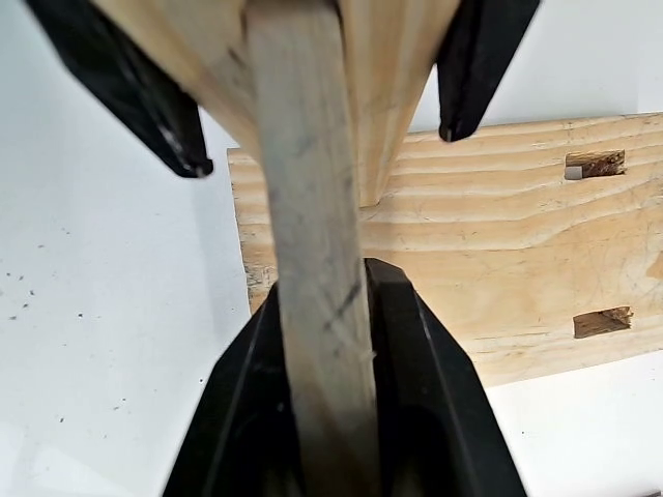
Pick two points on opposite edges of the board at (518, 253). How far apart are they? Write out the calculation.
True size ≈ 11.1 cm
Opposite edges: (507, 125), (529, 377)
Size in pixels = sqrt((529 - 507)^2 + (377 - 125)^2) = 253 px
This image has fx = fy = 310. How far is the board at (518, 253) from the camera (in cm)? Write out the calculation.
Distance from the camera = focal length * true size / size in pixels = 310 * 11.1 / 253 = 13.6 cm
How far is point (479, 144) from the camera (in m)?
0.132
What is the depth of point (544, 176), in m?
0.136
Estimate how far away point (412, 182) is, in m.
0.130
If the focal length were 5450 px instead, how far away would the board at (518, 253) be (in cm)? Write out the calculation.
Distance from the camera = focal length * true size / size in pixels = 5450 * 11.1 / 253 = 239.1 cm
